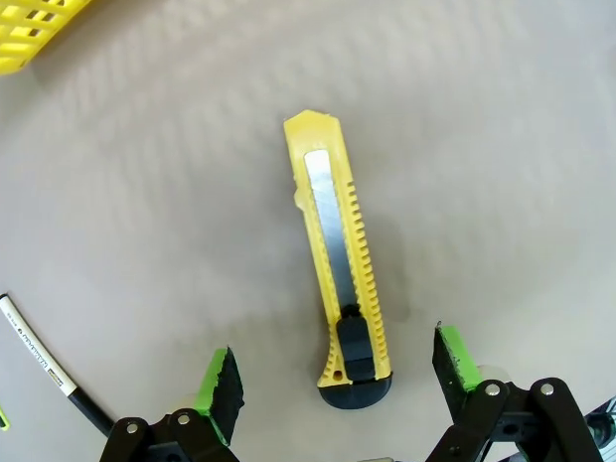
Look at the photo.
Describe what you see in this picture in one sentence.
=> A yellow and black utility knife lies on a pale surface between the gripper's green-tipped fingers, with a marker pen at the left and part of a yellow lattice-sided container in the top left corner.
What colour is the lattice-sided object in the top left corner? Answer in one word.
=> Yellow
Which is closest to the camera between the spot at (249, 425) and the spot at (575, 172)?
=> the spot at (575, 172)
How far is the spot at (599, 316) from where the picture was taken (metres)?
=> It's about 0.154 m away.
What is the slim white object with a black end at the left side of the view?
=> It is a marker pen.
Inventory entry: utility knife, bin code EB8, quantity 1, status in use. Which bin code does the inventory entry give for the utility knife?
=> The bin code given for the utility knife is EB8.
